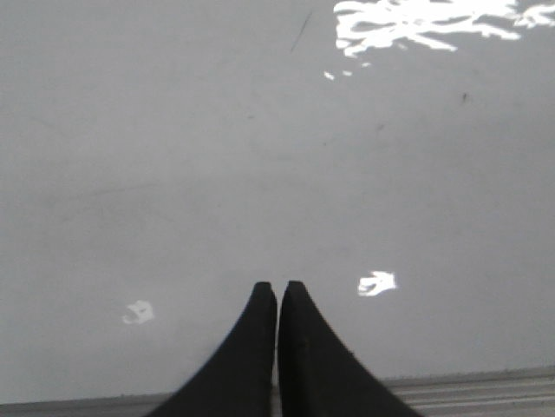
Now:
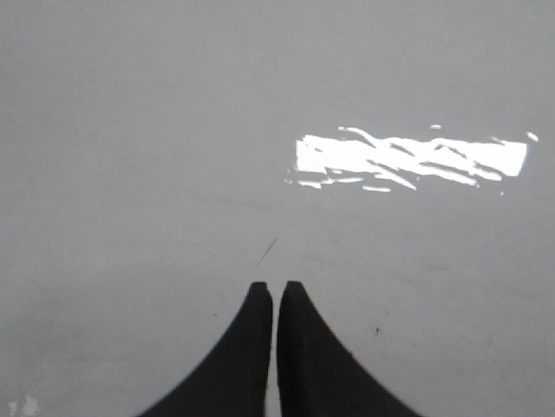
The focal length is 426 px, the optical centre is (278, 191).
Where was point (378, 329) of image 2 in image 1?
[463, 102]
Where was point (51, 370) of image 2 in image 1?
[81, 211]
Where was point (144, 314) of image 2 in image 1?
[168, 136]
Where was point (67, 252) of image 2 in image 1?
[65, 83]
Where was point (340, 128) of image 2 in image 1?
out of view
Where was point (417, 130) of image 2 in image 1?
out of view
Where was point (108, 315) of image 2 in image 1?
[128, 144]
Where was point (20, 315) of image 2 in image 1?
[34, 160]
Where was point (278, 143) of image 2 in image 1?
out of view
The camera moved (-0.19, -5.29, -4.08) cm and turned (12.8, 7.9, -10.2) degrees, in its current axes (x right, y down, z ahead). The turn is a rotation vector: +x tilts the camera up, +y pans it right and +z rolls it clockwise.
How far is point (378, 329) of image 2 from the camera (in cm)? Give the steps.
Same point in image 1: (463, 102)
Lens distortion: small
Corrected for the turn = (463, 102) rotated by (-12.8, -7.9, 10.2) degrees = (399, 227)
Disparity in y = 227 - 329 = -102 px
Pixels from centre = 227 - 191 = 36 px
Depth = (focal length × move down - pixels from centre × move ahead) / disparity = (426 × (-5.29) - 36 × (-4.08)) / (-102) = (-2253.54 - (-146.88)) / (-102) = -2106.66 / (-102) = 20.7 cm
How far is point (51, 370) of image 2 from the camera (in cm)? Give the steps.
Same point in image 1: (81, 211)
Lens distortion: small
Corrected for the turn = (81, 211) rotated by (-12.8, -7.9, 10.2) degrees = (-12, 269)
Disparity in y = 269 - 370 = -101 px
Pixels from centre = 269 - 191 = 78 px
Depth = (focal length × move down - pixels from centre × move ahead) / disparity = (426 × (-5.29) - 78 × (-4.08)) / (-101) = (-2253.54 - (-318.24)) / (-101) = -1935.3 / (-101) = 19.2 cm
